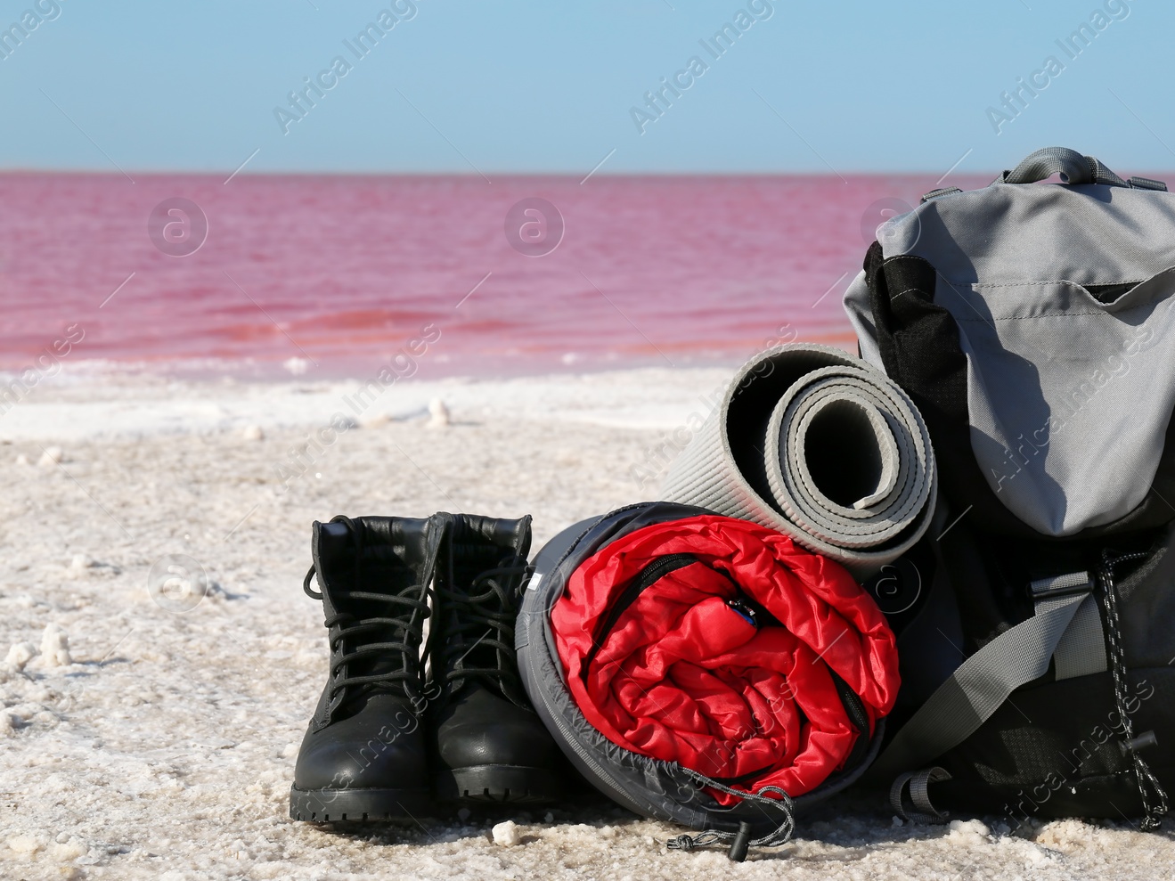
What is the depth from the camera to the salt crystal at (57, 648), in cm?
321.3
